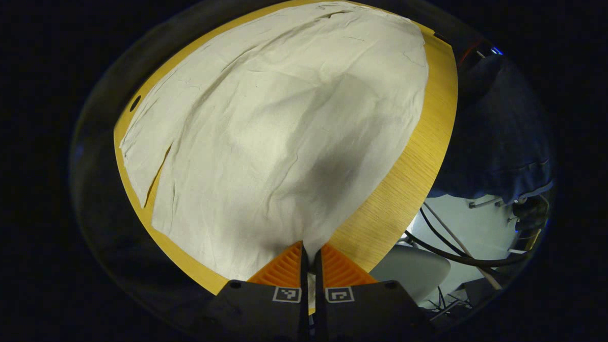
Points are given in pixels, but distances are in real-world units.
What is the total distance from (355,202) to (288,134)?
9.3cm

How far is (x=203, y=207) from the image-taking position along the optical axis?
15.1cm

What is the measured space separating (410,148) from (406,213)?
0.075m

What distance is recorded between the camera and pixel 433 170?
0.136 metres

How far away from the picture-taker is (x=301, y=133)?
0.144 metres

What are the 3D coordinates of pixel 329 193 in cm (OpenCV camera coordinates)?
(2.3, 2.2, 14.0)

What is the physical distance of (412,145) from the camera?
0.138 meters

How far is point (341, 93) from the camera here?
0.145m

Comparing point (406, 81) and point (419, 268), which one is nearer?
point (406, 81)

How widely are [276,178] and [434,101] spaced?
0.216 metres

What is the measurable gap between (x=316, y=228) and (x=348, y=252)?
47 millimetres

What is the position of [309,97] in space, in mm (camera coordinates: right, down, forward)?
(4, -83, 146)

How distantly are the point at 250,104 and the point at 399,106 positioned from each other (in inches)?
6.15

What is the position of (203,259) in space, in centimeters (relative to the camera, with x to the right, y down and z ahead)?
(-13.1, 12.5, 15.0)

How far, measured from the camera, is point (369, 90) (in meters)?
0.142

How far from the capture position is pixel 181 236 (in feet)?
0.494

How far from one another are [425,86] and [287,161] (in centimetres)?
20.4

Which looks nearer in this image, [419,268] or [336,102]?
[336,102]

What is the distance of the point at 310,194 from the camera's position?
14.0cm

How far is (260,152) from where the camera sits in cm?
14.6

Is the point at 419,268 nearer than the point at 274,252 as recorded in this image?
No
